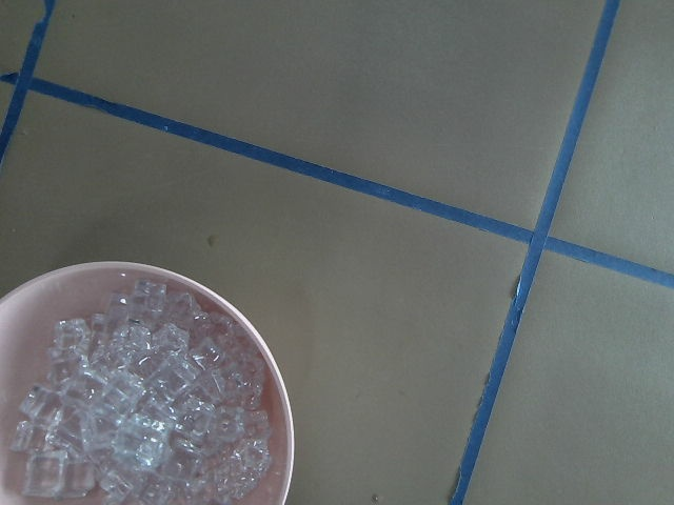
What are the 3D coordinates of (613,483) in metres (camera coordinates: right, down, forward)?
(0.207, 0.175, 0.364)

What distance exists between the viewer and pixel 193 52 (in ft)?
1.197

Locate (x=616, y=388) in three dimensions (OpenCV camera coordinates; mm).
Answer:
(208, 103, 364)

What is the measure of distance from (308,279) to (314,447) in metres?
0.126

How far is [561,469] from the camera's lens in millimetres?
364

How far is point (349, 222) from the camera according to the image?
0.365m

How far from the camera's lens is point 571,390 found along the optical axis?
1.194 feet

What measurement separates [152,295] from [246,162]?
118 mm

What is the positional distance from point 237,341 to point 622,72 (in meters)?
0.343

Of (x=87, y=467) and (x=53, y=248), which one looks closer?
(x=87, y=467)

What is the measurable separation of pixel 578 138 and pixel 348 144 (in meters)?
0.172

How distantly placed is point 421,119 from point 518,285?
144mm

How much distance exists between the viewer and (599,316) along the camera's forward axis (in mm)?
364

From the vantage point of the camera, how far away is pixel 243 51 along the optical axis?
0.365 meters

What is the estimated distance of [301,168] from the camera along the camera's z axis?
0.365 metres

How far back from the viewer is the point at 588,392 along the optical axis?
364 mm

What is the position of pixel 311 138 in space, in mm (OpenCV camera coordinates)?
(-20, -84, 365)

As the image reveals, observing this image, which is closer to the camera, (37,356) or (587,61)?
(37,356)

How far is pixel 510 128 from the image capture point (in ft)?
1.193

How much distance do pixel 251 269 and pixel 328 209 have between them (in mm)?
73
